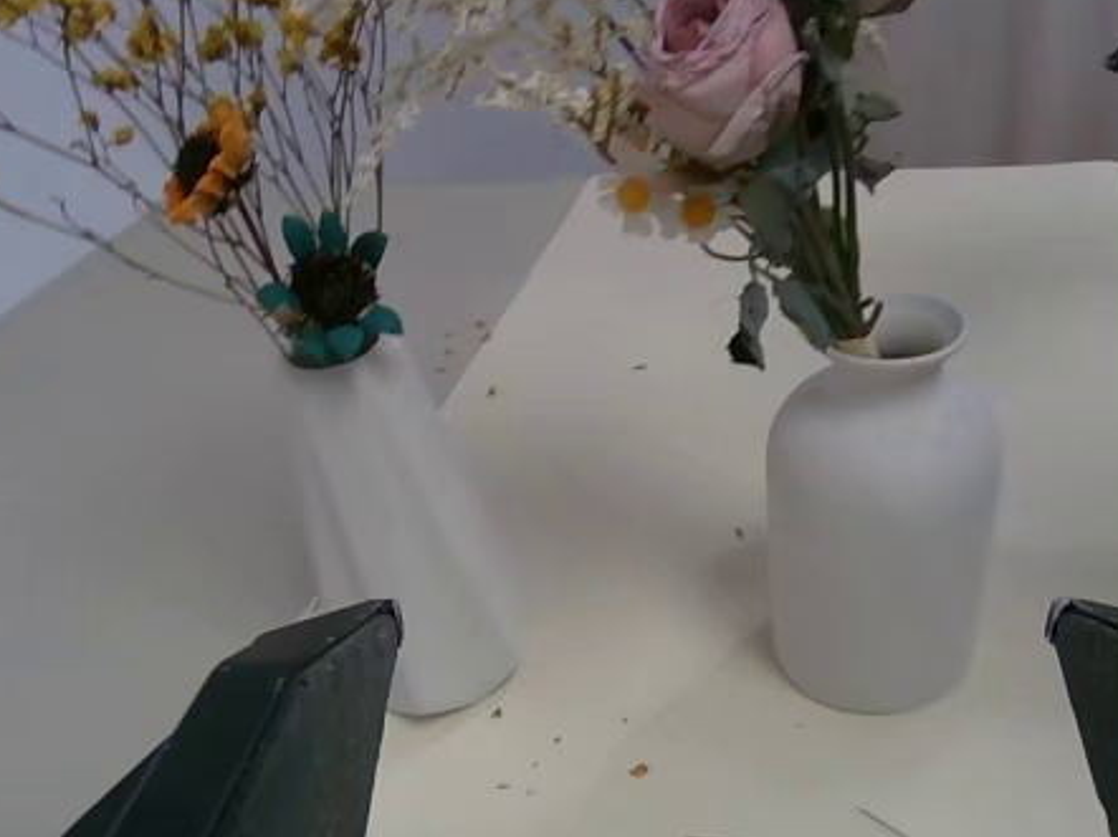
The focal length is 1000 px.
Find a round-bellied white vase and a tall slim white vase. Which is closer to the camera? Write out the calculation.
Round-bellied white vase: pixel (884, 443), depth ≈ 30.1 cm
Tall slim white vase: pixel (400, 529), depth ≈ 35.0 cm
Comparison: 30.1 < 35.0
Closer to the camera: round-bellied white vase
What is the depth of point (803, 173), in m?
0.255
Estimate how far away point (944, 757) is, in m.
0.341
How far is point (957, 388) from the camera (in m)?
0.307
